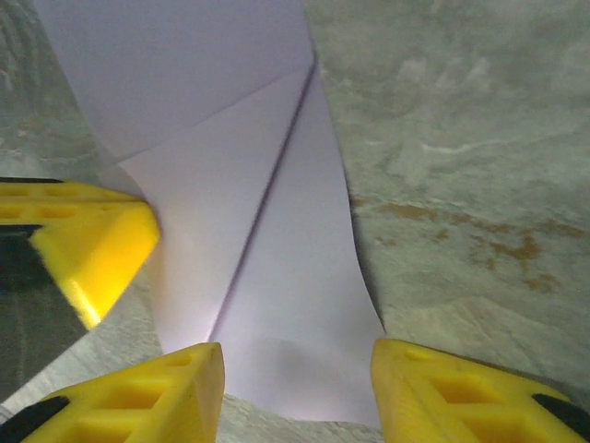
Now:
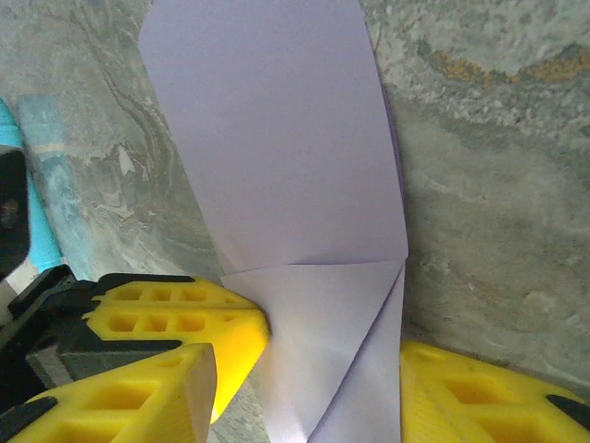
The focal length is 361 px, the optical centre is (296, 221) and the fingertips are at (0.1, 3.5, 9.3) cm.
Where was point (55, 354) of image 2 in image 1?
out of view
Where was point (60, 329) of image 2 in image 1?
out of view
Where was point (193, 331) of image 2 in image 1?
[57, 218]
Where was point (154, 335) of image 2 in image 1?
[3, 221]
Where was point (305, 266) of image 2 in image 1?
[190, 131]
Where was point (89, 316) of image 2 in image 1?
out of view
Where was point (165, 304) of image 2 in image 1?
[21, 198]
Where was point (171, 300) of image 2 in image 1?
[29, 195]
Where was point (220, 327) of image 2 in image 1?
[95, 215]
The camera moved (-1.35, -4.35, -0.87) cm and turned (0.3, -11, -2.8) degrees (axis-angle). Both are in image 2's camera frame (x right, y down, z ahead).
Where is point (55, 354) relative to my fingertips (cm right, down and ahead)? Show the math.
Match in image 1: out of view, so can't triangulate
Depth by eye ≈ 11.3 cm
Right of the camera = (x − centre x) × depth ÷ focal length = (55 − 296) × 11.3 ÷ 361 = -7.5 cm
Down from the camera = (y − centre y) × depth ÷ focal length = (354 − 221) × 11.3 ÷ 361 = 4.2 cm
From the fingertips = (right, down, depth) − fingertips = (-7.5, 4.2, 11.3) − (0.1, 3.5, 9.3) = (-7.6, 0.7, 2.0) cm
Between the fingers? no
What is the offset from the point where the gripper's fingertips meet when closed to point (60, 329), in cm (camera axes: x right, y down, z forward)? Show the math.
Match in image 1: out of view, so can't triangulate
Depth by eye ≈ 12.3 cm
Right of the camera = (x − centre x) × depth ÷ focal length = (60 − 296) × 12.3 ÷ 361 = -8.0 cm
Down from the camera = (y − centre y) × depth ÷ focal length = (329 − 221) × 12.3 ÷ 361 = 3.7 cm
From the fingertips = (right, down, depth) − fingertips = (-8.0, 3.7, 12.3) − (0.1, 3.5, 9.3) = (-8.1, 0.2, 3.0) cm
Between the fingers? no
